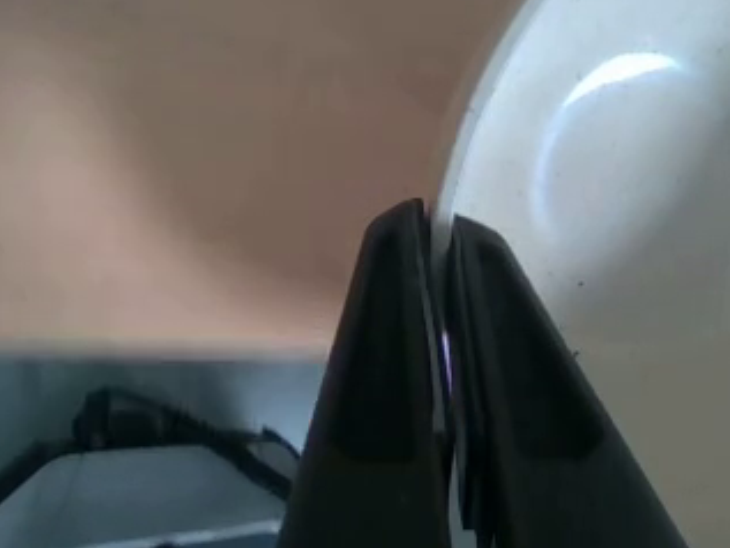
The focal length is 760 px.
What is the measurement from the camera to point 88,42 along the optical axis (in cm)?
14.7

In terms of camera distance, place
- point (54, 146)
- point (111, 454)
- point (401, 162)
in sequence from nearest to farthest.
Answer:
point (54, 146), point (401, 162), point (111, 454)

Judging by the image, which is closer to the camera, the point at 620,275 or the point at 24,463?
the point at 620,275

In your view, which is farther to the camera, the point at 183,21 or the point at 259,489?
the point at 259,489

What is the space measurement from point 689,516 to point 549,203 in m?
0.071

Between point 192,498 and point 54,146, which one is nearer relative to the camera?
point 54,146

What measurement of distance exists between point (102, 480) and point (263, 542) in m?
0.198

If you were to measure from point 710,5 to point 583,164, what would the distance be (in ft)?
0.129

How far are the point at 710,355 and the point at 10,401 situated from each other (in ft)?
2.727

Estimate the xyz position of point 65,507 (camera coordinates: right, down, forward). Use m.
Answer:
(-0.294, 0.230, 0.737)

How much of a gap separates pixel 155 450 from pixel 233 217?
692mm

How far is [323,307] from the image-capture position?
0.175 meters

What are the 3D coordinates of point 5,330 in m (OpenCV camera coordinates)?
(-0.066, 0.010, 0.138)

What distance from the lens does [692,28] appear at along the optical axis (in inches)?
5.92

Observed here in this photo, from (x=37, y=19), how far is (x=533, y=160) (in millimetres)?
100

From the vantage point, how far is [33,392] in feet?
2.793

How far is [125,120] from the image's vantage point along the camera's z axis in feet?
0.494

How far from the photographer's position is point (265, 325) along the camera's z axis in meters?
0.167

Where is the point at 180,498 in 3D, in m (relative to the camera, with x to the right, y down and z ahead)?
(-0.196, 0.239, 0.798)

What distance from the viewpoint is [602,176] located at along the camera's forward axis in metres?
0.160

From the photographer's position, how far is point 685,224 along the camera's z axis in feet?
0.551

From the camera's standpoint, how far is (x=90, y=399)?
0.840 m

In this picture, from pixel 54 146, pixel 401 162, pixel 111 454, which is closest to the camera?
pixel 54 146
